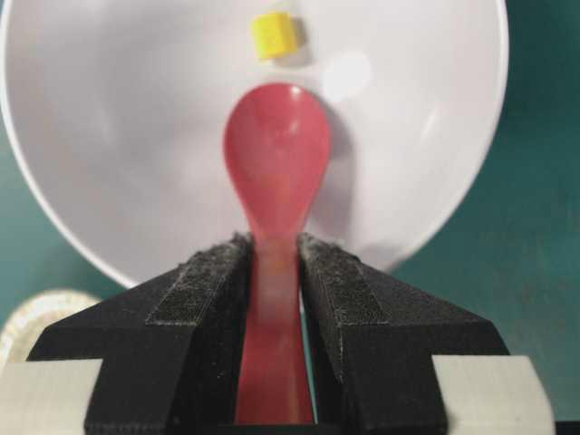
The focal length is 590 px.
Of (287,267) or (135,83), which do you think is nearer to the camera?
(287,267)

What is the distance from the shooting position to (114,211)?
0.659 feet

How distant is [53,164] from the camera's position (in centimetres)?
19.2

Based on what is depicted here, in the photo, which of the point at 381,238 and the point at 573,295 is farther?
the point at 573,295

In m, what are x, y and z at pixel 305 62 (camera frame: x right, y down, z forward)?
(0.007, -0.063, 0.228)

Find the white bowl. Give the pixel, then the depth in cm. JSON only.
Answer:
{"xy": [137, 136], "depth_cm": 21.9}

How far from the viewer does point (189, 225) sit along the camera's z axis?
21.3 cm

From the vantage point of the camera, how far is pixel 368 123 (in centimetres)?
21.7

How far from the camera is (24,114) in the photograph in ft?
0.61

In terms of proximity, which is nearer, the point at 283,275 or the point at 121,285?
the point at 283,275

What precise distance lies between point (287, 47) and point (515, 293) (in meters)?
0.13

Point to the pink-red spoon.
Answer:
[276, 154]

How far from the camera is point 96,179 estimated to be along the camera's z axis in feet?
0.66

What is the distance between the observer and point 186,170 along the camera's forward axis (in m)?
0.23

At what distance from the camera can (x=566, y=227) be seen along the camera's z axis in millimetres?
229

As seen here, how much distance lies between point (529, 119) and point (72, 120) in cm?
17.0

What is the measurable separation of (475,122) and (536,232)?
0.271 feet

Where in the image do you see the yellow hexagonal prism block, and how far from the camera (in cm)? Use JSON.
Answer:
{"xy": [274, 34], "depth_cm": 21.5}

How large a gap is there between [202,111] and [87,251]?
76 mm

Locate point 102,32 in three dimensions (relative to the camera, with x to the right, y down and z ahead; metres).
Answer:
(-0.065, -0.069, 0.208)
